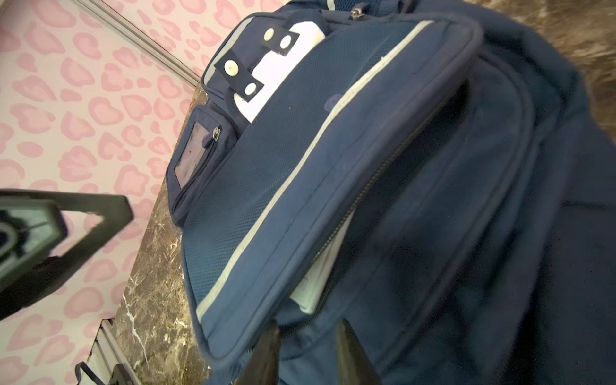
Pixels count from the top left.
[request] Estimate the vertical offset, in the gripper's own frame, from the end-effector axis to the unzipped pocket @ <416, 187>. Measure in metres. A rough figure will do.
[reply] 0.03 up
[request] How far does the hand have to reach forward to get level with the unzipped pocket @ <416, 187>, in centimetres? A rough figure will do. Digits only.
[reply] 6
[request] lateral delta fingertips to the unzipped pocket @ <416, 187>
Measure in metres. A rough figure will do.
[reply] 0.07 to the right
